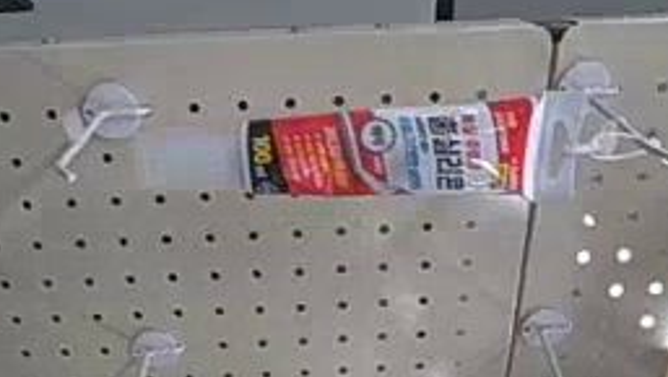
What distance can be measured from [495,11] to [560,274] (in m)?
0.184

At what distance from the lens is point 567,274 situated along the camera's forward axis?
1.312 ft

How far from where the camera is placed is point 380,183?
10.30 inches

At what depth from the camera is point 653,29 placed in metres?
0.344

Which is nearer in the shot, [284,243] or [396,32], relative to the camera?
[396,32]

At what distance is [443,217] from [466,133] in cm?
13.2

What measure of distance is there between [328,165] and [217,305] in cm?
17.9

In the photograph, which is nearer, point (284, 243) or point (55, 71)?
point (55, 71)

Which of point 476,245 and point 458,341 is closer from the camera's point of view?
point 476,245

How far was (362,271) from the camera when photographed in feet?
1.269

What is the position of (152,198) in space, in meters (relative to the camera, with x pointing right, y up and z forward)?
(-0.117, -0.007, 0.356)

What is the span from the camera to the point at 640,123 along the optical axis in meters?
0.363

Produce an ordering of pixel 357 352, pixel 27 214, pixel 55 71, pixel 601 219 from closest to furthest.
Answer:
pixel 55 71
pixel 27 214
pixel 601 219
pixel 357 352

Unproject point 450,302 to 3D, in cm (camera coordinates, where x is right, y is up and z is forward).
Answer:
(8.3, -8.2, 40.2)

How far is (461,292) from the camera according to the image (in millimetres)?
399

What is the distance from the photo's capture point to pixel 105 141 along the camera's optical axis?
34.1 cm

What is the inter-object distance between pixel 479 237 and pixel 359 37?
0.511 ft

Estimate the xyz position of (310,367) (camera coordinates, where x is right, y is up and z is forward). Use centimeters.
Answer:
(-1.8, -13.4, 41.3)

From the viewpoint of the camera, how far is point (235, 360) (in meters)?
0.406

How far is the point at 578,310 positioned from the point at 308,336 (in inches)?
7.75

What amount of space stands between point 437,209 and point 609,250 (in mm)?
127

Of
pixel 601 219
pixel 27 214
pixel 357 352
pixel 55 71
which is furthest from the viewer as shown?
pixel 357 352

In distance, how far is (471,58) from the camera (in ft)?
1.116
